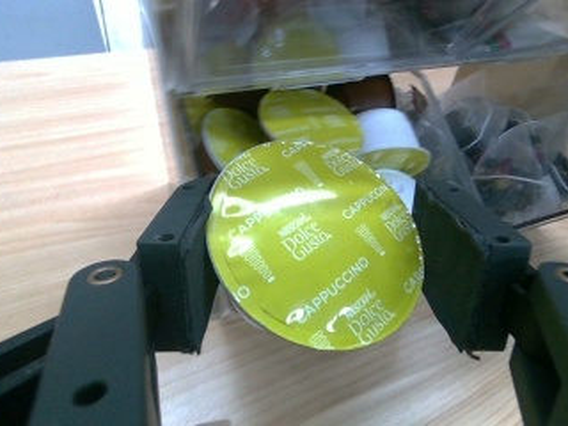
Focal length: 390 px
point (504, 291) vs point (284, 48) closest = point (504, 291)
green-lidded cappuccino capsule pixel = (313, 242)
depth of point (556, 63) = 249 mm
